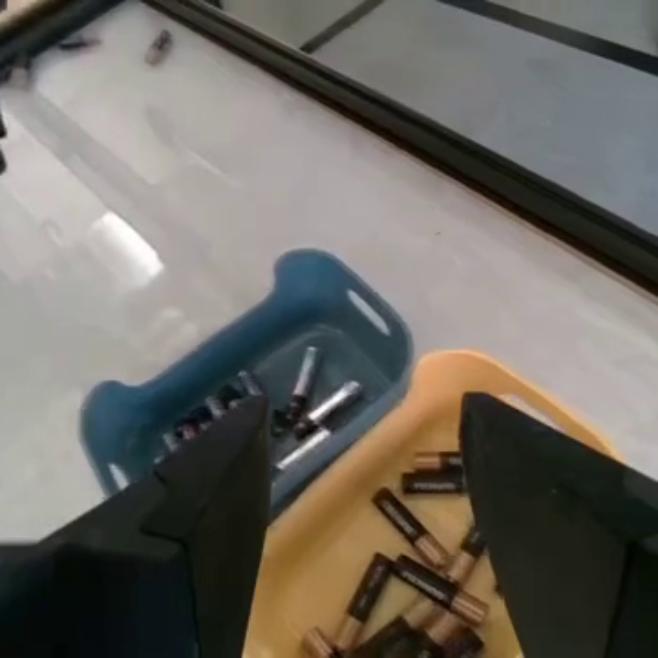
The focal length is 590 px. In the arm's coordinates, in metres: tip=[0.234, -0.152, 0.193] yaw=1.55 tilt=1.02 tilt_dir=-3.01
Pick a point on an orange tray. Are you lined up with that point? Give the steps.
Orange tray: at (410, 547)
Spot straight below the gripper: (437, 620)
Offset right in the image: about -0.009 m
Offset up in the image: about 0.031 m
Image right, in the arm's axes = (cos(yaw), sin(yaw)) = (cos(1.55), sin(1.55)) = (0.021, 1.000)
Image up, in the arm's axes = (-sin(yaw), cos(yaw)) = (-1.000, 0.021)
Move = offset right * image right + offset up * image up = -0.009 * (0.021, 1.000) + 0.031 * (-1.000, 0.021) = (-0.031, -0.008) m
Goal = tip + move = (0.234, -0.152) + (-0.031, -0.008) = (0.203, -0.160) m
Length of the move = sqrt((-0.031)^2 + (-0.008)^2) = 0.032 m
Lined up (within 0.02 m)? 0.032 >= 0.02, so no
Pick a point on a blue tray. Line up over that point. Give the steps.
Blue tray: at (300, 406)
Spot straight below the gripper: (437, 620)
Offset right in the image: about -0.059 m
Offset up in the image: about 0.107 m
Image right, in the arm's axes = (cos(yaw), sin(yaw)) = (cos(1.55), sin(1.55)) = (0.021, 1.000)
Image up, in the arm's axes = (-sin(yaw), cos(yaw)) = (-1.000, 0.021)
Move = offset right * image right + offset up * image up = -0.059 * (0.021, 1.000) + 0.107 * (-1.000, 0.021) = (-0.108, -0.057) m
Goal = tip + move = (0.234, -0.152) + (-0.108, -0.057) = (0.126, -0.209) m
Length of the move = sqrt((-0.108)^2 + (-0.057)^2) = 0.122 m
Already lined up (within 0.02 m)? 0.122 >= 0.02, so no
